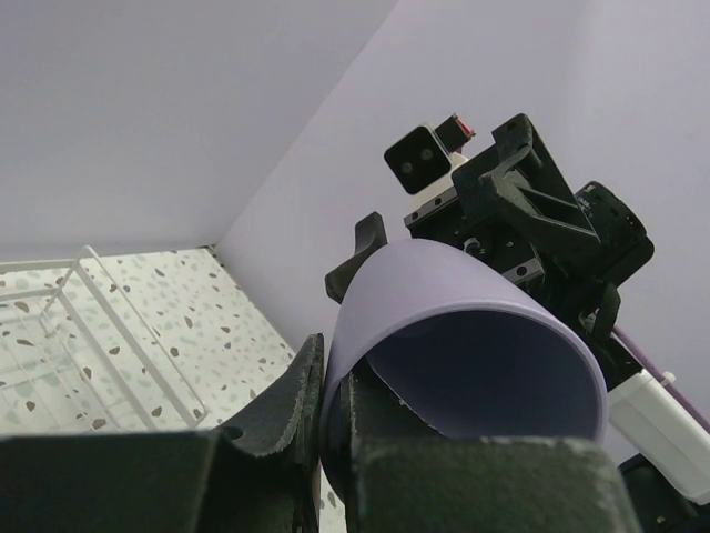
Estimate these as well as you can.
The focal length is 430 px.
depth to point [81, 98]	511 millimeters
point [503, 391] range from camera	158 millimeters
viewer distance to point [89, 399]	529 millimeters
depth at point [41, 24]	428 millimeters
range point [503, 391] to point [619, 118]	704 millimeters
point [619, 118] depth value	688 millimeters
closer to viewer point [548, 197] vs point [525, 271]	point [548, 197]
